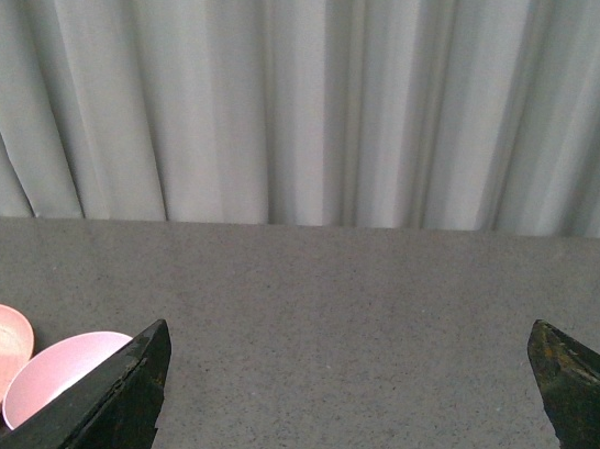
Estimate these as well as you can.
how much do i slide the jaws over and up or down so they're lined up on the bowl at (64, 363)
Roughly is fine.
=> 0.25 m left / 0.26 m down.
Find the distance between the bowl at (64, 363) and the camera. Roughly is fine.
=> 0.44 m.
